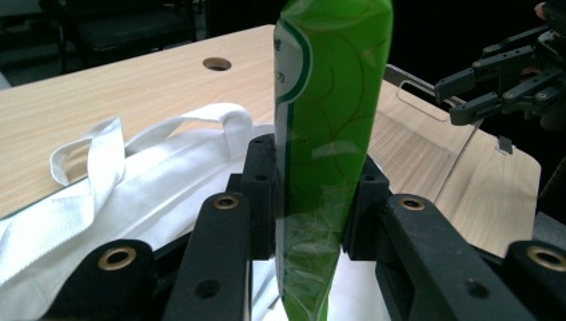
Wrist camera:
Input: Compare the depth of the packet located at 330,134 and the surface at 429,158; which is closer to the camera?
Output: The packet located at 330,134
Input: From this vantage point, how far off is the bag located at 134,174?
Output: ~20.6 cm
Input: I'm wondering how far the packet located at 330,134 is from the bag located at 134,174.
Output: ~18.1 cm
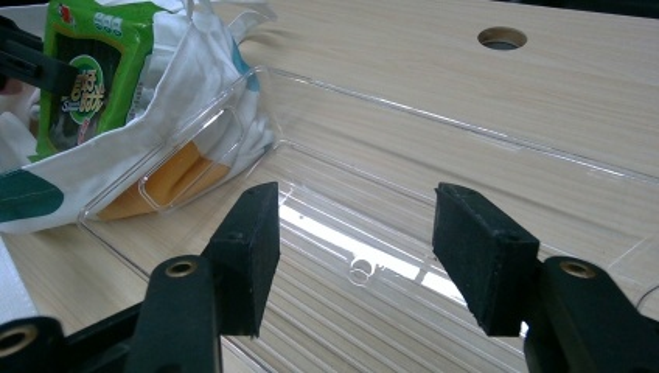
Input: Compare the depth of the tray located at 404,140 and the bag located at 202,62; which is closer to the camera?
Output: The bag
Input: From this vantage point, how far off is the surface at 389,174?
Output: ~26.8 cm
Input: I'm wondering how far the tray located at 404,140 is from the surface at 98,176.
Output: ~22.6 cm
